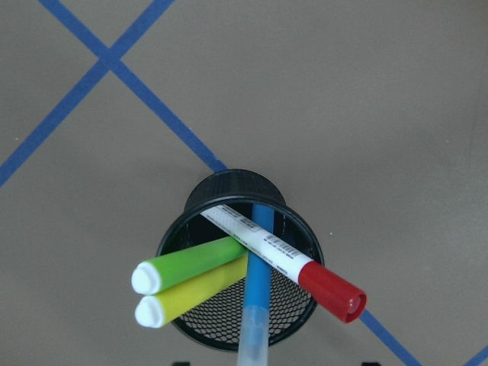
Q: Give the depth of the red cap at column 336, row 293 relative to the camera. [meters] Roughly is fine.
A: 0.16
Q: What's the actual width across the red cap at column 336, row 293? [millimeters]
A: 15
